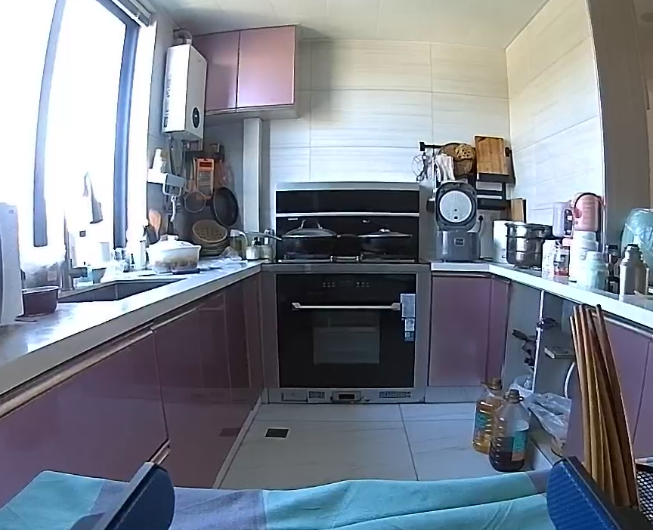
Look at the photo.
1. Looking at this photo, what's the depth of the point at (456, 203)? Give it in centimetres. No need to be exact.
~275 centimetres
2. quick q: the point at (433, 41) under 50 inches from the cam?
no
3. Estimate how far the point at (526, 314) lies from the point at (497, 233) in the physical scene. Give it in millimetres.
~638 millimetres
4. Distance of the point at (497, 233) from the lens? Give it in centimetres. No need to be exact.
~249 centimetres
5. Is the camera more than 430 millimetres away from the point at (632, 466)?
no
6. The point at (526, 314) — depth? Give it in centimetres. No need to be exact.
~199 centimetres
